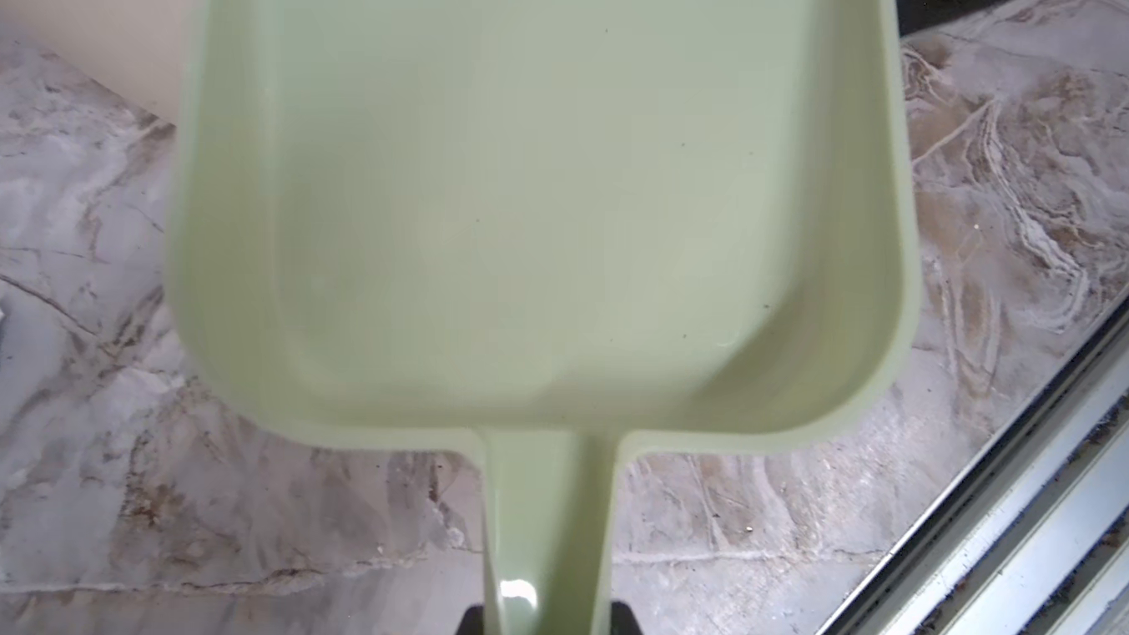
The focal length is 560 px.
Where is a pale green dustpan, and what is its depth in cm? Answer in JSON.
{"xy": [543, 230], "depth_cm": 11.3}
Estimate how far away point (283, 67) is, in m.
0.11
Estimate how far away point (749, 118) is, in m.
0.12
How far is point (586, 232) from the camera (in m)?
0.11
